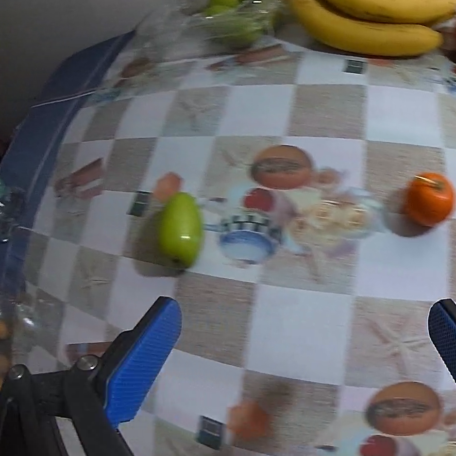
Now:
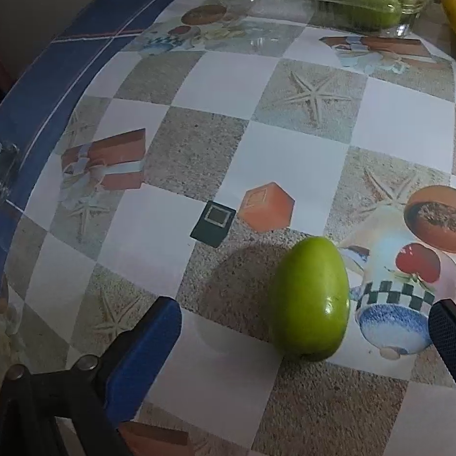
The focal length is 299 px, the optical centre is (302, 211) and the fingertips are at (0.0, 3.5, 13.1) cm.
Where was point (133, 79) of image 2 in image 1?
[92, 126]
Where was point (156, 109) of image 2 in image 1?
[107, 143]
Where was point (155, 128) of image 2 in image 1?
[107, 155]
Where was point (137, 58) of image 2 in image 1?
[93, 110]
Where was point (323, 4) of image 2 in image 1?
[209, 39]
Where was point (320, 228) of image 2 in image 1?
[196, 192]
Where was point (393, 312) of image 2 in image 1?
[242, 235]
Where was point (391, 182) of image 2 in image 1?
[241, 153]
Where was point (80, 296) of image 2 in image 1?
[72, 269]
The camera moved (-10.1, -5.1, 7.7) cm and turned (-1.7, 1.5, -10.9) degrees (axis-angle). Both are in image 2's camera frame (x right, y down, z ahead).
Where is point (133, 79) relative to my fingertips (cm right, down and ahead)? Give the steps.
Same point in image 1: (92, 126)
Lens distortion: too large to triangulate
Estimated depth ~ 21.2 cm
Right of the camera ~ -14.7 cm
Down from the camera ~ -11.5 cm
From the fingertips = (right, down, depth) - fingertips = (-14.7, -11.5, 21.2) - (0.0, 3.5, 13.1) = (-14.7, -15.0, 8.1) cm
Between the fingers? no
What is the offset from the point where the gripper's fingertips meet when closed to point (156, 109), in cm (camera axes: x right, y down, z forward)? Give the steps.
Same point in image 1: (107, 143)
Lens distortion: too large to triangulate
Estimated depth ~ 19.9 cm
Right of the camera ~ -11.1 cm
Down from the camera ~ -7.8 cm
From the fingertips = (right, down, depth) - fingertips = (-11.1, -7.8, 19.9) - (0.0, 3.5, 13.1) = (-11.1, -11.3, 6.8) cm
Between the fingers? no
